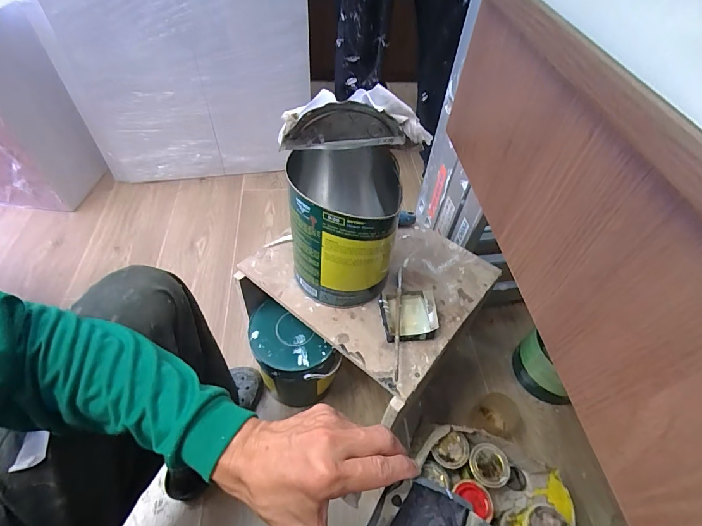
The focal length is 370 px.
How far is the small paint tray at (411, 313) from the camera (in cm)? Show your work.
Edges: (381, 315), (437, 315)
Real size ≈ 8.7 cm
Size in the image = 437 − 381 = 56 px
Depth = focal length × real size ÷ size in the image = 370 × 8.7 ÷ 56 = 57.5 cm
